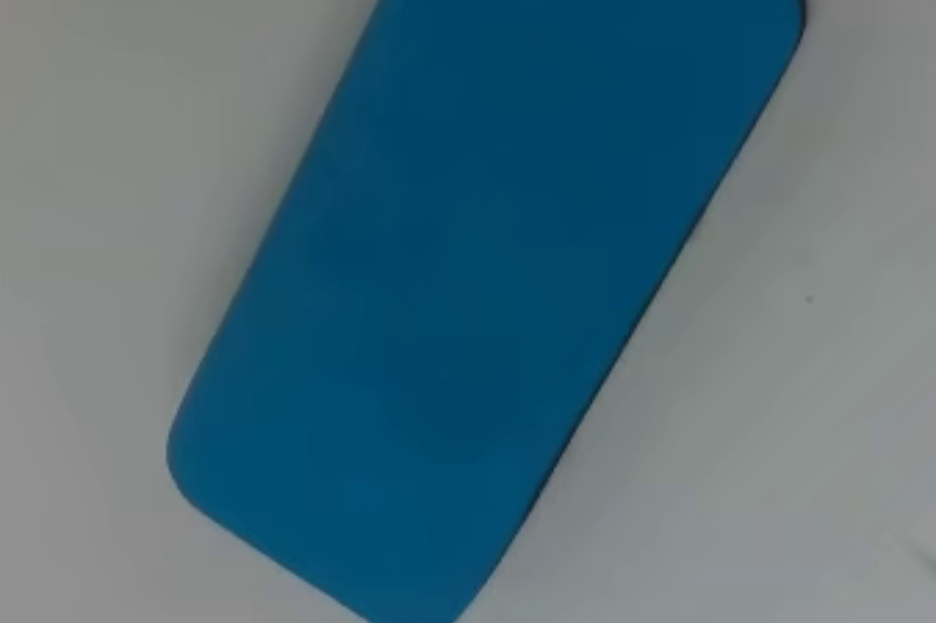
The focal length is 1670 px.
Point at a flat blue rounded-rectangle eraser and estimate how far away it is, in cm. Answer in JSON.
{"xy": [486, 220], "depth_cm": 22.6}
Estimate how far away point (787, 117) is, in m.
0.229
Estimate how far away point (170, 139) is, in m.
0.254
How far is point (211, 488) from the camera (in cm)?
24.8
